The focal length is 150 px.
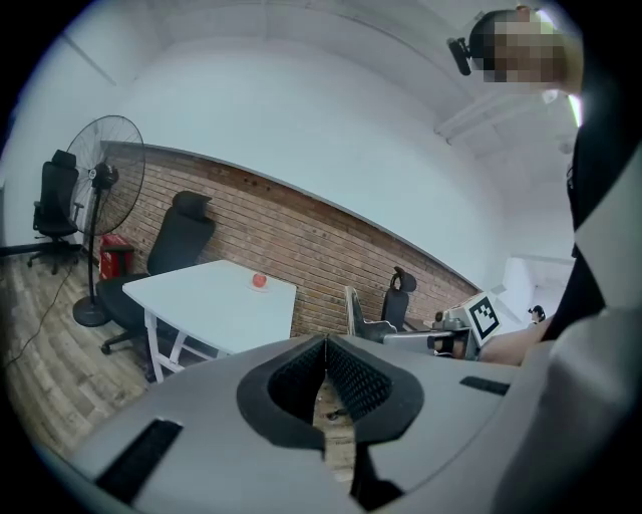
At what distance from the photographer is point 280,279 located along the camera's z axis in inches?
45.65

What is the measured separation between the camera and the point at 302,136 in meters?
0.949

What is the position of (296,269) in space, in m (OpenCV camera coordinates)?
(-0.210, 0.087, 1.177)

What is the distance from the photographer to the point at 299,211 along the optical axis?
1.134m

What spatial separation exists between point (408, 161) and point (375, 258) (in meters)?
0.952

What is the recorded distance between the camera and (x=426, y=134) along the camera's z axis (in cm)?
114.0

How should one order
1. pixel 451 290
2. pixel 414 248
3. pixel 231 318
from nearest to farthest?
pixel 231 318, pixel 414 248, pixel 451 290

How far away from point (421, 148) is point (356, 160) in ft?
2.598

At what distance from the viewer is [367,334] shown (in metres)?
0.220

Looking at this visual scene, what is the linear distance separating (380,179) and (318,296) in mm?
1088

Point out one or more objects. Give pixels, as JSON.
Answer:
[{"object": "standing fan", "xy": [105, 165]}]

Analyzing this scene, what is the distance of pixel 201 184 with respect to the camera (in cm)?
95.9

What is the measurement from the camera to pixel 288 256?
1.155 m

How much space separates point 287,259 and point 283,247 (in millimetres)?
98

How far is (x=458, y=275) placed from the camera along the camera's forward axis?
4.708 ft

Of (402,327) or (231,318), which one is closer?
(231,318)

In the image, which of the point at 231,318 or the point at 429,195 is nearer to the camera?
the point at 231,318

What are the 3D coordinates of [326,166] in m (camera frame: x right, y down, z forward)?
(0.025, -0.677, 1.007)
